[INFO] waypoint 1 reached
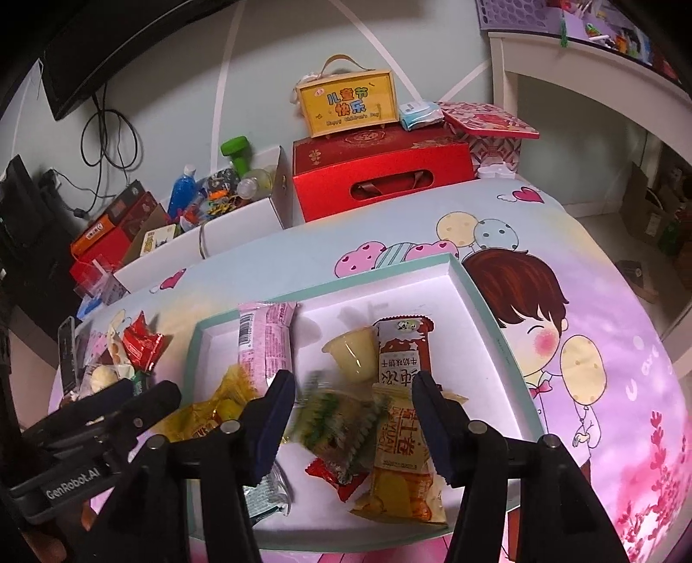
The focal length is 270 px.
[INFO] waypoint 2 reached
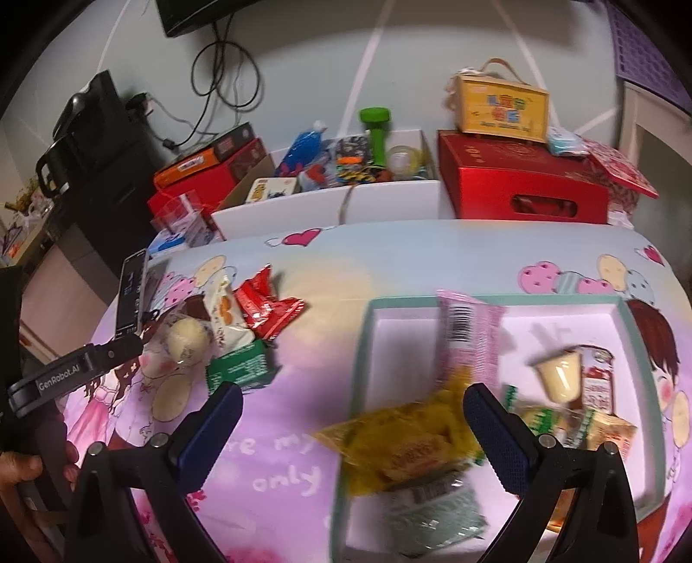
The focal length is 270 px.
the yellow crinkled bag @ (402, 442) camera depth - 14.1 centimeters
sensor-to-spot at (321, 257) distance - 33.9 centimeters
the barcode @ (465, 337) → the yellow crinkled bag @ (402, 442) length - 9.4 centimeters
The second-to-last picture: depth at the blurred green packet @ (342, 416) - 17.2 centimeters
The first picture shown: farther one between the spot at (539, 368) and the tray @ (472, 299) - The tray @ (472, 299)
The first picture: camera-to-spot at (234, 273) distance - 35.5 centimeters
